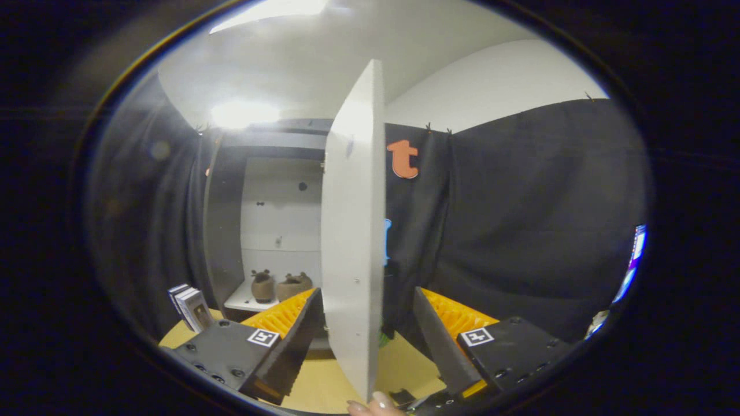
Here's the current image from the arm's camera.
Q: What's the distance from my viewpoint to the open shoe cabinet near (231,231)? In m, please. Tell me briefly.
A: It's about 0.535 metres away.
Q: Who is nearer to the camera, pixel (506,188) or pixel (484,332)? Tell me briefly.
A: Going with pixel (484,332).
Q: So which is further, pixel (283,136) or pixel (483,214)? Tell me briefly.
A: Looks like pixel (483,214).
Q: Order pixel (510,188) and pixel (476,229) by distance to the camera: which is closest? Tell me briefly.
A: Pretty sure it's pixel (510,188).
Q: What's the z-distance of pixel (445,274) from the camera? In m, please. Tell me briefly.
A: Roughly 1.016 metres from the viewpoint.
